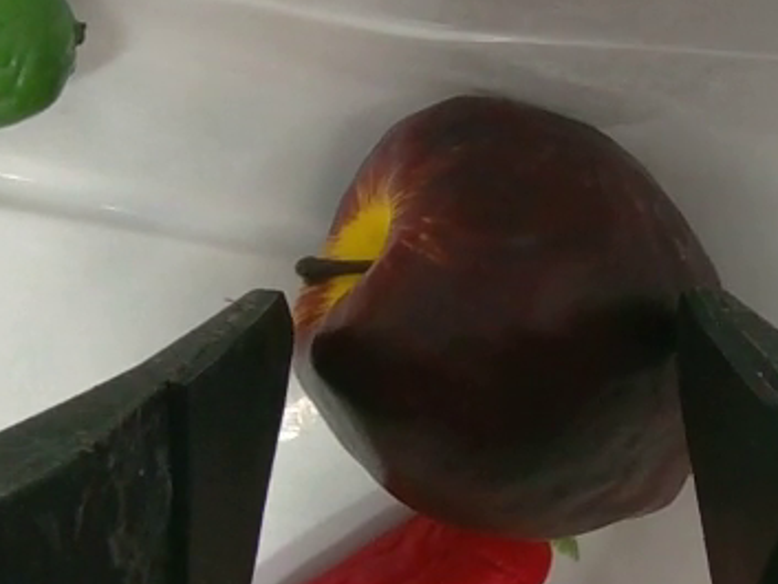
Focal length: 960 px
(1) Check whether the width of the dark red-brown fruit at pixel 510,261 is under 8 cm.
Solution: yes
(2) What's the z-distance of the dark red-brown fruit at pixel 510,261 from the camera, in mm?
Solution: 133 mm
